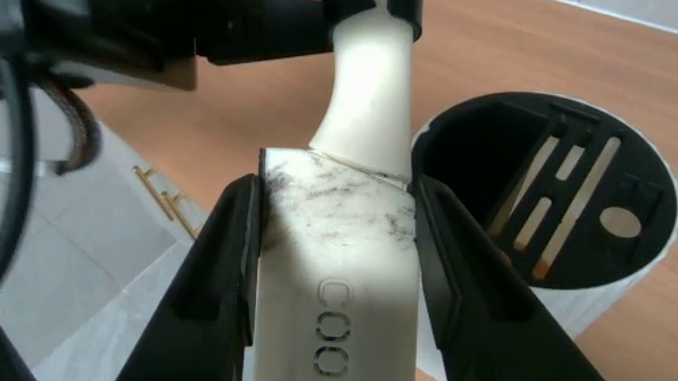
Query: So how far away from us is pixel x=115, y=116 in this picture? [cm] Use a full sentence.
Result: The camera sees pixel x=115, y=116 at a depth of 66.5 centimeters.
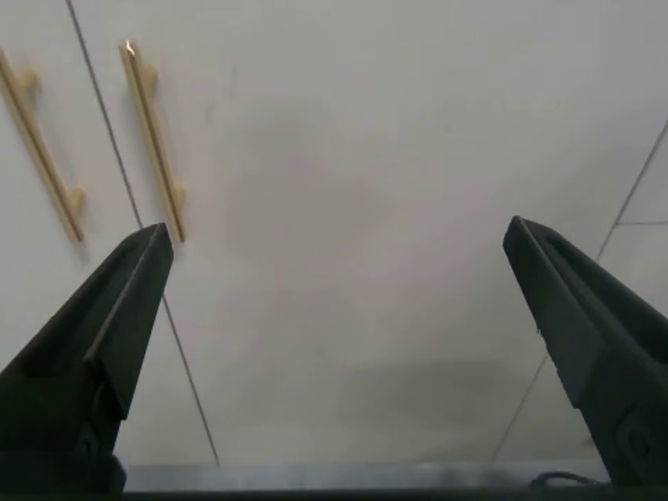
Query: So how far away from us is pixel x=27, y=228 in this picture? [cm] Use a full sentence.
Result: The camera sees pixel x=27, y=228 at a depth of 33.7 centimeters.
